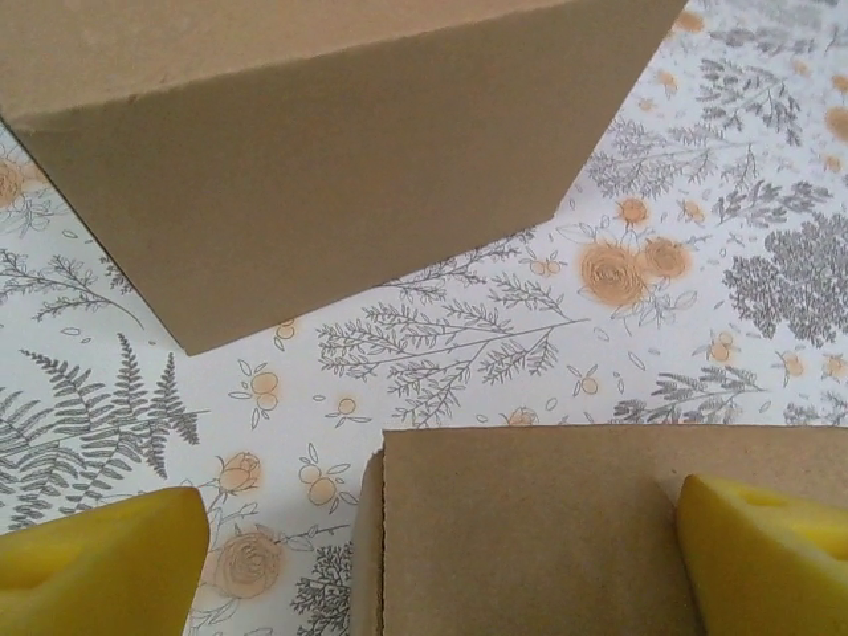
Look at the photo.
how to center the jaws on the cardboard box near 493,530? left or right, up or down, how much right: 0.4 inches, then down: 0.2 inches
